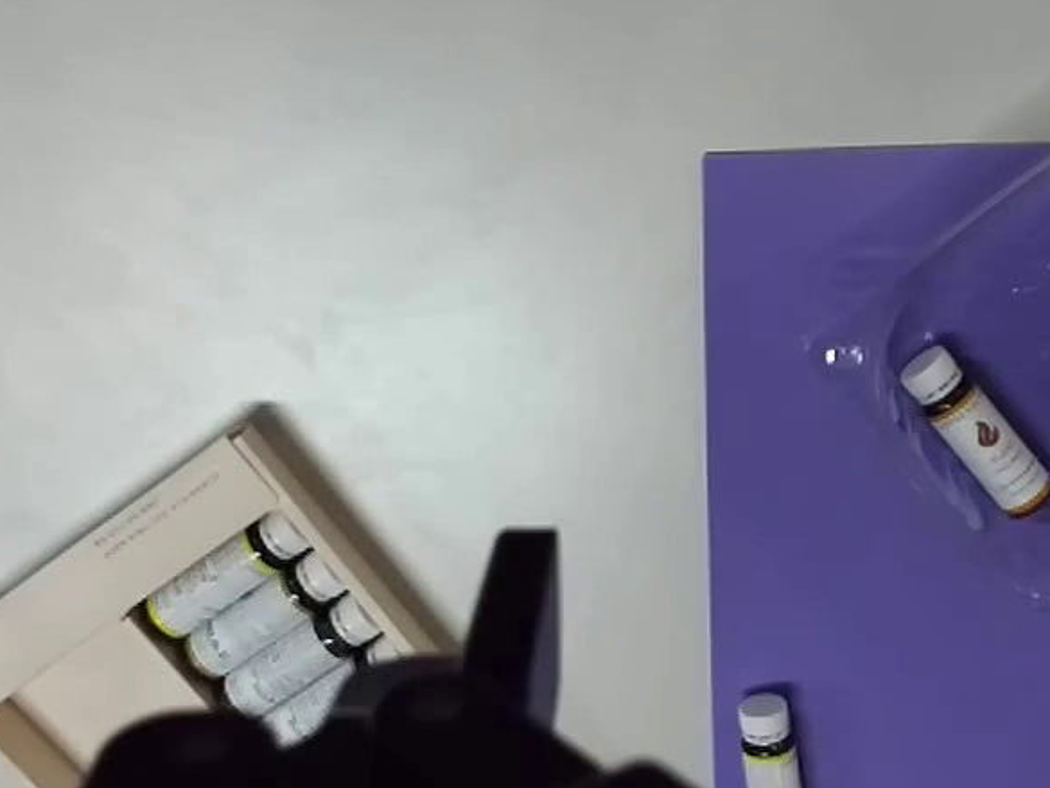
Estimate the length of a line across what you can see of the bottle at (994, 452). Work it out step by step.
Real span ≈ 8.4 cm
Endpoints: (915, 355), (1039, 507)
Span in pixels = √((1039 − 915)² + (507 − 355)²) = 196 px
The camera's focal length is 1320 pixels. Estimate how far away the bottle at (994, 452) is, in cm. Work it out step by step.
Depth = focal length × real span ÷ span in pixels = 1320 × 8.4 ÷ 196 = 56.6 cm
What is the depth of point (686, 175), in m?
0.521
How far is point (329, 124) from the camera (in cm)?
51.2
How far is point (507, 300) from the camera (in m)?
0.536
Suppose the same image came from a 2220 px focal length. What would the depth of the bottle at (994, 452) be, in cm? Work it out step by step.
Depth = focal length × real span ÷ span in pixels = 2220 × 8.4 ÷ 196 = 95.1 cm
